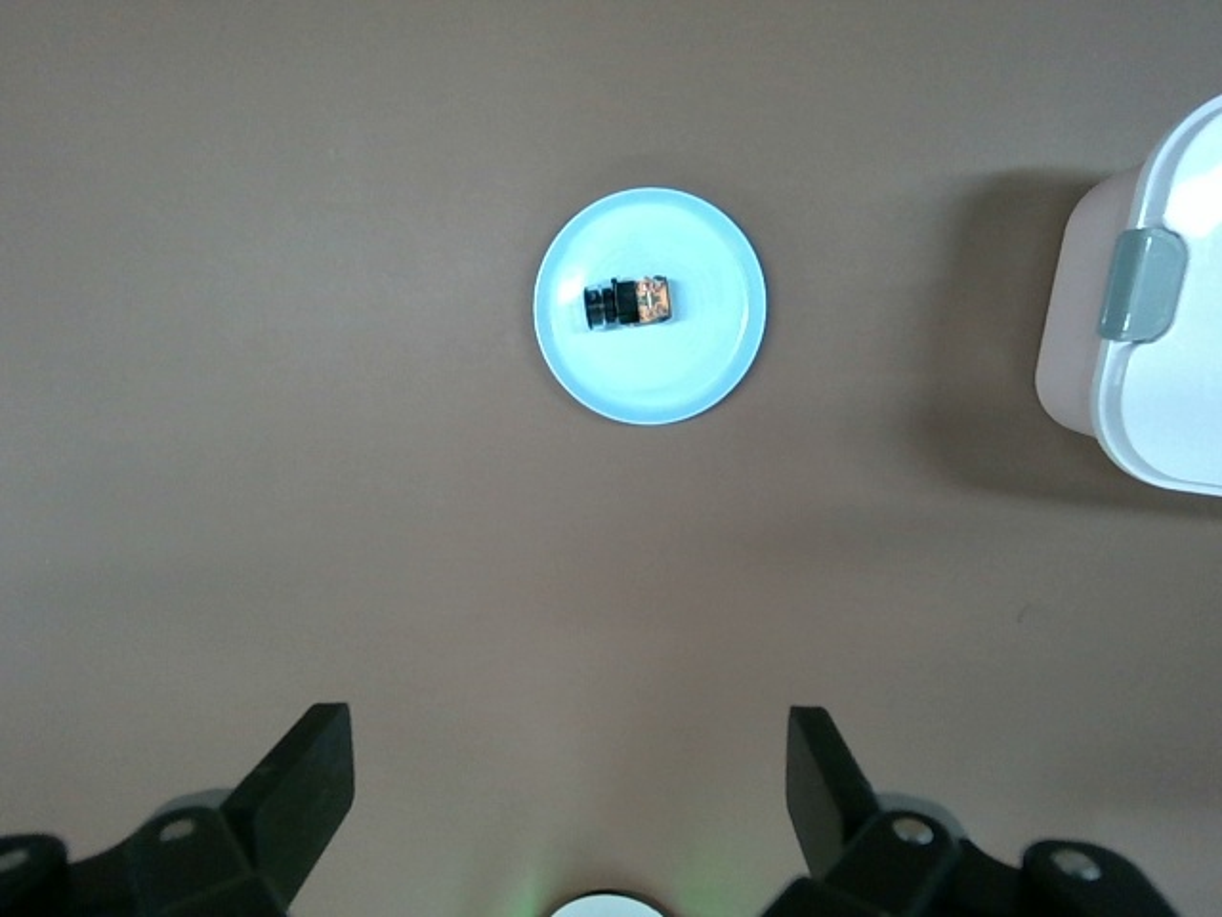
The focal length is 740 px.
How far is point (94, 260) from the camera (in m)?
0.631
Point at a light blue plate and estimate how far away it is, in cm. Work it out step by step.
Pixel: (652, 373)
Endpoints: (650, 188), (650, 423)
Span in pixels = 423 - 188 = 235 px
True span ≈ 18.6 cm
Distance = focal length × true span / span in pixels = 740 × 18.6 / 235 = 58.6 cm
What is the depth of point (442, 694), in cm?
68.4
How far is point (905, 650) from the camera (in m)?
0.649
